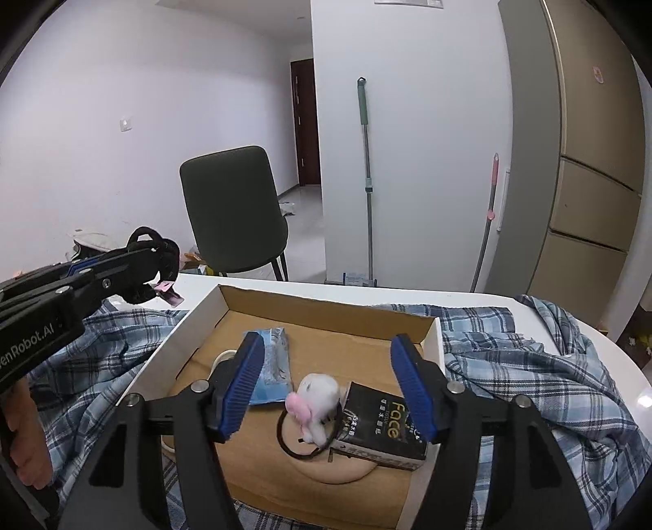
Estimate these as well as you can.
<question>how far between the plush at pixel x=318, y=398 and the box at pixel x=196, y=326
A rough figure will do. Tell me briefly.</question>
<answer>My estimate is 0.17 metres.</answer>
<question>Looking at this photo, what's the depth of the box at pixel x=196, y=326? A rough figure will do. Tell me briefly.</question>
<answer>Roughly 0.24 metres.</answer>
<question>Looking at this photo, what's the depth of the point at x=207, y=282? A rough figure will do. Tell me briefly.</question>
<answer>It's about 0.38 metres away.</answer>
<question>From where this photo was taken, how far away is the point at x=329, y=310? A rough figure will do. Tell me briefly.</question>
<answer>About 0.24 metres from the camera.</answer>
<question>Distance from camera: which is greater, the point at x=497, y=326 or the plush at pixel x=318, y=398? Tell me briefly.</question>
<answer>The point at x=497, y=326 is further away.</answer>
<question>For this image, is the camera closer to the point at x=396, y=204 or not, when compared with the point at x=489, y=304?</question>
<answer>No.</answer>
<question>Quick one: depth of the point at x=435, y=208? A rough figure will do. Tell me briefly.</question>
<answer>It's roughly 1.14 metres from the lens.</answer>
